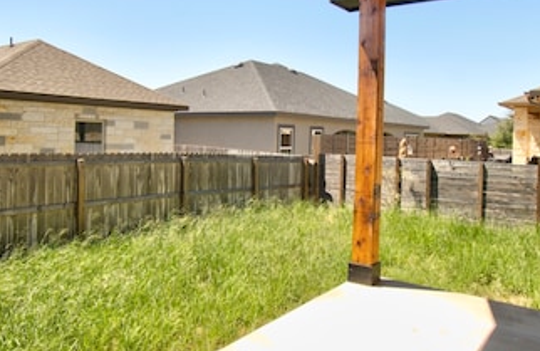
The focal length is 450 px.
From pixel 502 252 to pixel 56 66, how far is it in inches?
399

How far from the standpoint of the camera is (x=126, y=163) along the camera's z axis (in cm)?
693

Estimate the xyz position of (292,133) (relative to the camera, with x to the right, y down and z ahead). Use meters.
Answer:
(0.90, -1.69, 17.42)

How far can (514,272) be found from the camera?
5140 millimetres

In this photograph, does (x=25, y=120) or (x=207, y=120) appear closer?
(x=25, y=120)

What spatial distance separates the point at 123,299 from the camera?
3923 millimetres

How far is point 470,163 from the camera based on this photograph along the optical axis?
26.4 ft

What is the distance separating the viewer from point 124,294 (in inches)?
158

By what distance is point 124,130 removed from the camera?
442 inches

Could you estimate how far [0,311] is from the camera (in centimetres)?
362

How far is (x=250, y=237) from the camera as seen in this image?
6.13 metres

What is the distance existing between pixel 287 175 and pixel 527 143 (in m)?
8.81

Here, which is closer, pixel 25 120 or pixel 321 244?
pixel 321 244

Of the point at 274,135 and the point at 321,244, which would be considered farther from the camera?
the point at 274,135

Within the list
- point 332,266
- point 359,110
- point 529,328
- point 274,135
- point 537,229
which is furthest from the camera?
point 274,135

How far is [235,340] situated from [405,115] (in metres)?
21.9

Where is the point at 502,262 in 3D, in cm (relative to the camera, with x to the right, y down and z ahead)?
(279, 102, 549)

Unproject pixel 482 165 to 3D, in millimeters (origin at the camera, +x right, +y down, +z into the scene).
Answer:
(3759, -206, 7938)

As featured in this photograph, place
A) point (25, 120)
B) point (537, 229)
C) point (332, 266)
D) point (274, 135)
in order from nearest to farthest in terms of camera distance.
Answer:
point (332, 266) < point (537, 229) < point (25, 120) < point (274, 135)

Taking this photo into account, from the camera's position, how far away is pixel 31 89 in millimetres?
9271

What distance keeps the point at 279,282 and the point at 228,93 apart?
14580mm

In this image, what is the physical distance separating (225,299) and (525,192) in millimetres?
5853

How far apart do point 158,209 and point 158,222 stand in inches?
13.0
